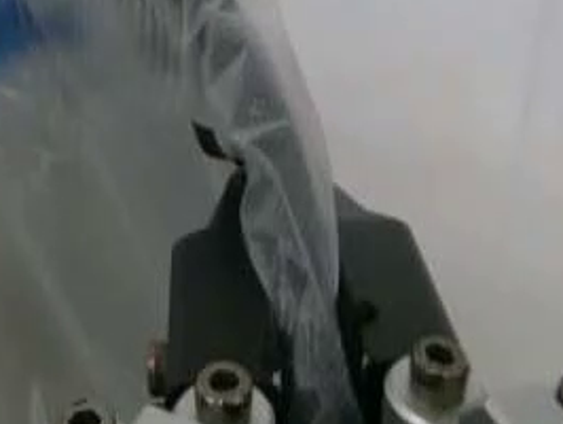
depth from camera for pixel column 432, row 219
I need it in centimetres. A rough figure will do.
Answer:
37
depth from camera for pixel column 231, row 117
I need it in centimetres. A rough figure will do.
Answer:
11
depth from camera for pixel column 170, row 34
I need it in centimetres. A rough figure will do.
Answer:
13
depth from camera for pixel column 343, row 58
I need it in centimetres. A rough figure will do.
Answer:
34
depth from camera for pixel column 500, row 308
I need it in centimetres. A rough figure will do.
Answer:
39
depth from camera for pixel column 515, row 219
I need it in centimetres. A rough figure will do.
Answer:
38
